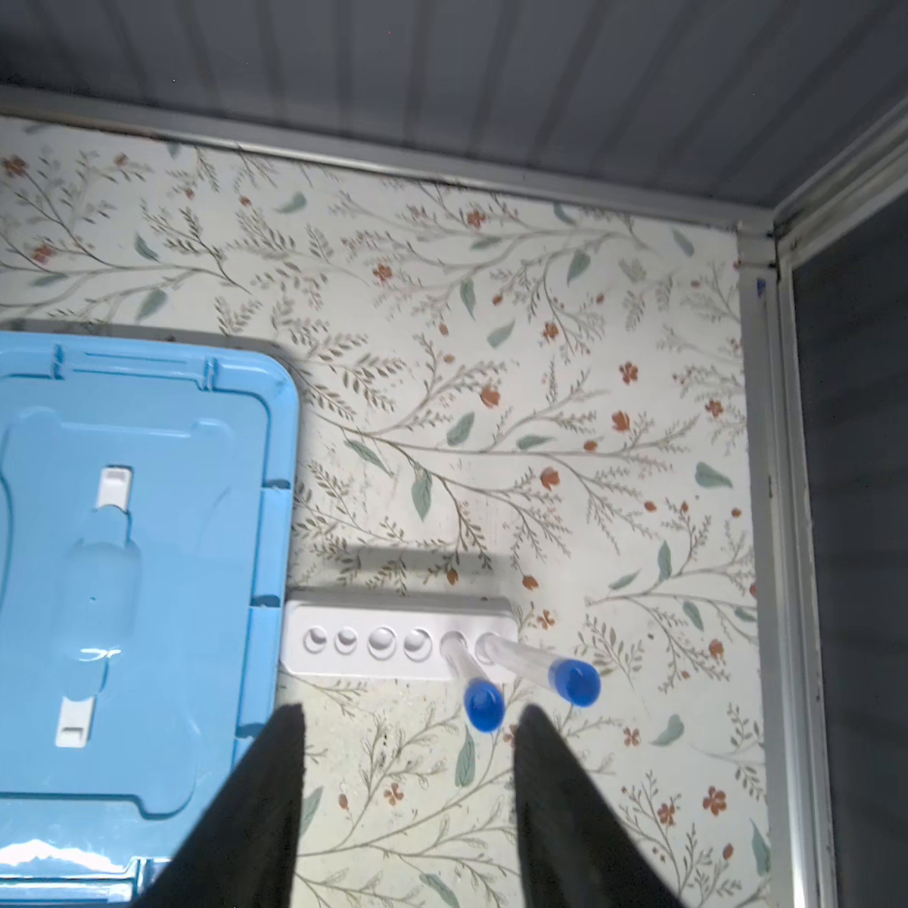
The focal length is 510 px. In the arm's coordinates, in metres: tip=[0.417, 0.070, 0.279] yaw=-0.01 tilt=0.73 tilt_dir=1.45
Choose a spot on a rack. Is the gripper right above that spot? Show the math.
Rack: at (398, 649)
Spot straight below the gripper: (371, 632)
Gap right in the picture ≈ 0.016 m
Gap up in the picture ≈ -0.010 m
Picture right, in the arm's axes = (cos(yaw), sin(yaw)) = (cos(-0.01), sin(-0.01)) = (1.000, -0.010)
Picture up, in the arm's axes = (-sin(yaw), cos(yaw)) = (0.010, 1.000)
Move = gap right · picture right + gap up · picture up = 0.016 · (1.000, -0.010) + (-0.010) · (0.010, 1.000) = (0.016, -0.010) m
New position = tip + move = (0.417, 0.070) + (0.016, -0.010) = (0.433, 0.060) m
Length of the move = √(0.016² + (-0.010)²) = 0.019 m
Lined up (within 0.02 m)? 0.019 < 0.02, so yes
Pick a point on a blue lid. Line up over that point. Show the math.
Blue lid: at (80, 598)
Spot straight below the gripper: (371, 632)
Gap right in the picture ≈ -0.189 m
Gap up in the picture ≈ 0.019 m
Picture right, in the arm's axes = (cos(yaw), sin(yaw)) = (cos(-0.01), sin(-0.01)) = (1.000, -0.010)
Picture up, in the arm's axes = (-sin(yaw), cos(yaw)) = (0.010, 1.000)
Move = gap right · picture right + gap up · picture up = -0.189 · (1.000, -0.010) + 0.019 · (0.010, 1.000) = (-0.189, 0.021) m
New position = tip + move = (0.417, 0.070) + (-0.189, 0.021) = (0.228, 0.091) m
Length of the move = √((-0.189)² + 0.021²) = 0.190 m
Lined up before the move (within 0.02 m)? 0.190 ≥ 0.02, so no
